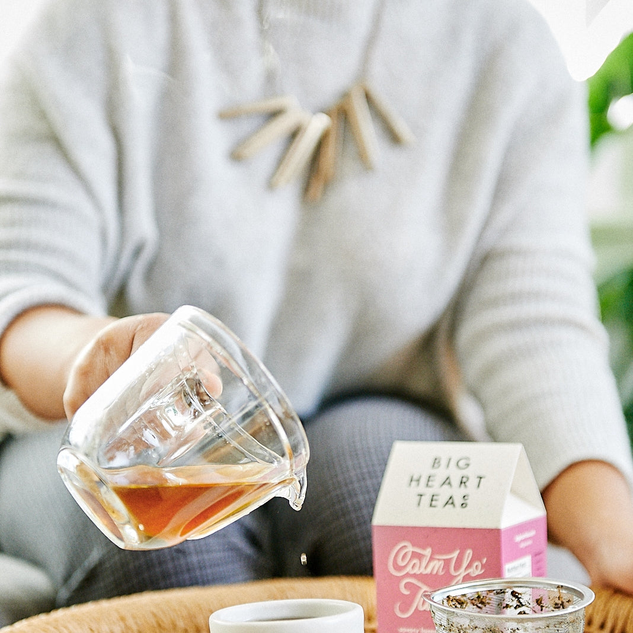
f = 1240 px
sensor-to-clear glass pitcher distance: 539 mm
the clear glass pitcher width: 100 mm
